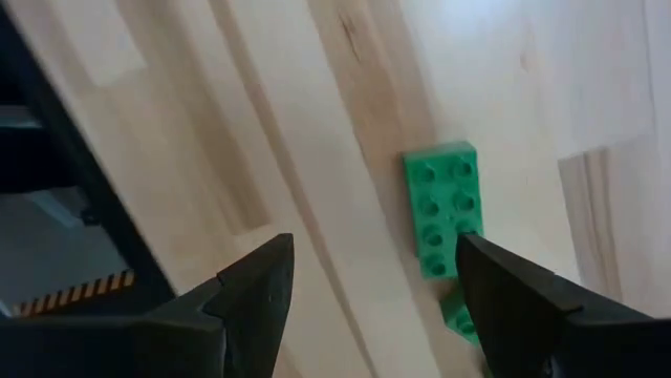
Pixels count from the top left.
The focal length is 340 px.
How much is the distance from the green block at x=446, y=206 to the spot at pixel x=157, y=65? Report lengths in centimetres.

16 cm

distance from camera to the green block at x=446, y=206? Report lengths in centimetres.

16 cm

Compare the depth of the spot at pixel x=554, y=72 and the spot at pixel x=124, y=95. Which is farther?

the spot at pixel x=124, y=95

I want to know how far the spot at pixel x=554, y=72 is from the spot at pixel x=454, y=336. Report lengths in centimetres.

15 cm

